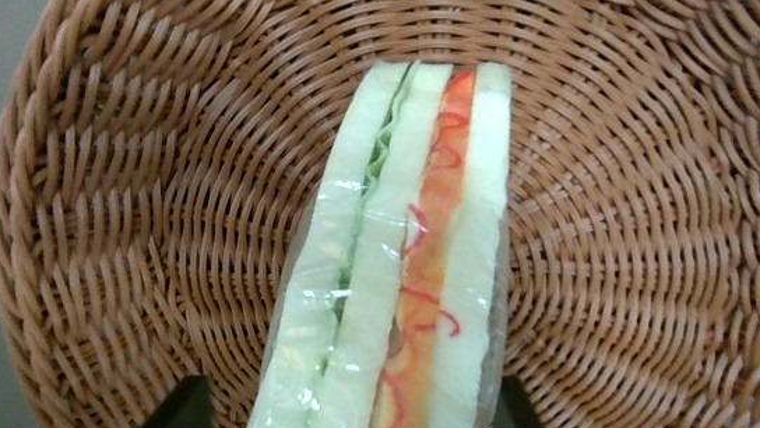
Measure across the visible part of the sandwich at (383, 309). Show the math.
Actual span ~ 4.9 cm
Endpoints: (284, 292), (487, 327)
Apparent span = sqrt((487 - 284)**2 + (327 - 292)**2) = 206 px
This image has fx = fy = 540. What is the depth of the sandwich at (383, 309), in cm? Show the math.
Depth = focal length * actual span / apparent span = 540 * 4.9 / 206 = 12.8 cm
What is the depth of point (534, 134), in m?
0.194
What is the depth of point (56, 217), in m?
0.180
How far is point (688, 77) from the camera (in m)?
0.186
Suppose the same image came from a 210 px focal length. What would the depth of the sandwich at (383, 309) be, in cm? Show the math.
Depth = focal length * actual span / apparent span = 210 * 4.9 / 206 = 5.0 cm
